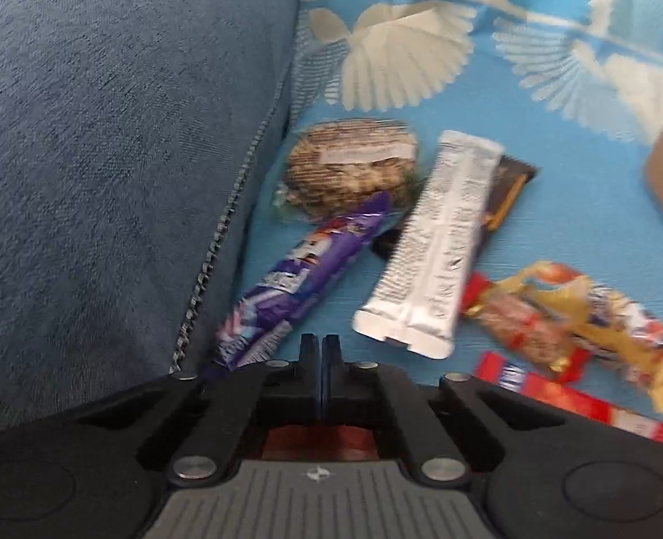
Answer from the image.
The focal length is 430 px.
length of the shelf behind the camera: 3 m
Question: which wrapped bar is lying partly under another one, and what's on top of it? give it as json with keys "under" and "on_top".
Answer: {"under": "dark bar", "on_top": "silvery-white bar"}

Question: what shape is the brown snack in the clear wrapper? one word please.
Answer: round

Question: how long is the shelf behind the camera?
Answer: it's 3 m

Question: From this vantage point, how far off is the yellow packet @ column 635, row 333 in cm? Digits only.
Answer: 14.3

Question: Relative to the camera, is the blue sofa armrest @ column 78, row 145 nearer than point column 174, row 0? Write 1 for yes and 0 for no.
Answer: 1

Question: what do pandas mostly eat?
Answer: pandas mostly eat bamboo.

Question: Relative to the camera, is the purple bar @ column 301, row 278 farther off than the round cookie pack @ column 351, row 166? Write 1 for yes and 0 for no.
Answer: 0

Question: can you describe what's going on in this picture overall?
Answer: a black gripper is reaching toward a bunch of wrapped snacks and candies on a blue cloth printed with pale birds. there's a purple wrapper, a silvery-white one, a dark one, some red and yellow ones, and a clear pack with something brown and round inside. a blue-grey fabric surface runs along the left side.

